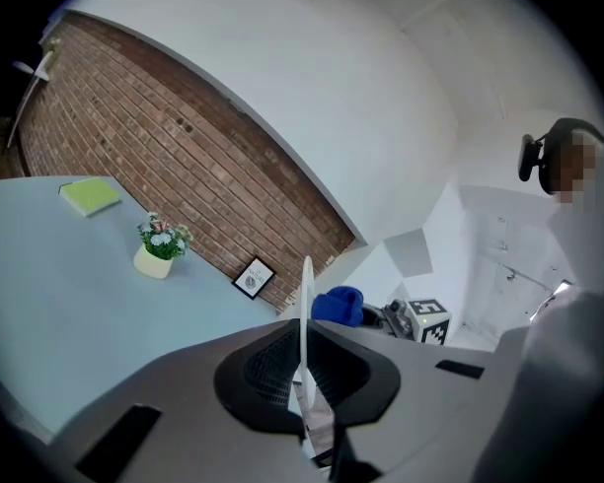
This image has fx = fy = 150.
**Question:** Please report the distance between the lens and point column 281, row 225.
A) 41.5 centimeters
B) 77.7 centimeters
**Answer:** B) 77.7 centimeters

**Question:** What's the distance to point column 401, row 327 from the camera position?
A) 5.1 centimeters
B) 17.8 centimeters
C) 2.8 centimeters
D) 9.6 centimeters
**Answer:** B) 17.8 centimeters

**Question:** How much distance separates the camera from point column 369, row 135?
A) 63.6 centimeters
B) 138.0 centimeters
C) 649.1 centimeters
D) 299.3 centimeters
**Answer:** A) 63.6 centimeters

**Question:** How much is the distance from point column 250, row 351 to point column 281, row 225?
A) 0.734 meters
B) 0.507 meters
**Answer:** A) 0.734 meters

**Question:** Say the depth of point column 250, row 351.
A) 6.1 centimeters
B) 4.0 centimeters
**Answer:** A) 6.1 centimeters

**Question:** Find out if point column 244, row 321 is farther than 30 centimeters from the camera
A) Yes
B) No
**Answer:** A) Yes

